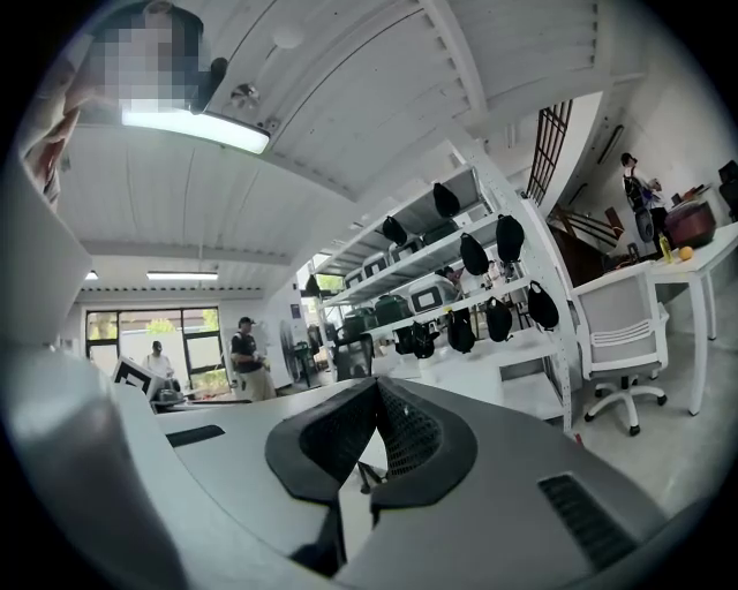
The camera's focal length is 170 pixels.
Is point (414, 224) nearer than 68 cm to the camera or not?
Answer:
No.
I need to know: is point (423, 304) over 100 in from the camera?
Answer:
No.
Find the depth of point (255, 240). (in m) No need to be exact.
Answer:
~2.52 m.
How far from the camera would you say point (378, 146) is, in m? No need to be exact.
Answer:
~1.65 m.
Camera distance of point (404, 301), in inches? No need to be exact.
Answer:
~59 in.
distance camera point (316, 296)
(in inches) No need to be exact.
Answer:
~76 in.
